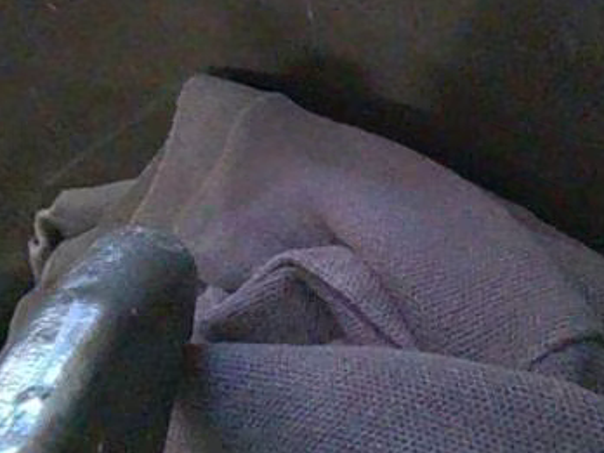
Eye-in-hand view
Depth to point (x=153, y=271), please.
89 mm
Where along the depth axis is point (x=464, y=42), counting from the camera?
123 mm
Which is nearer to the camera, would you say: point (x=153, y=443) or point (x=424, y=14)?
point (x=153, y=443)
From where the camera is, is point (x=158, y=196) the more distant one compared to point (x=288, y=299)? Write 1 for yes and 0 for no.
1
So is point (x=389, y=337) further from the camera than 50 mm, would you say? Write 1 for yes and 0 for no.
1
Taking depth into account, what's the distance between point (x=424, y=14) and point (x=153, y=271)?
67 mm
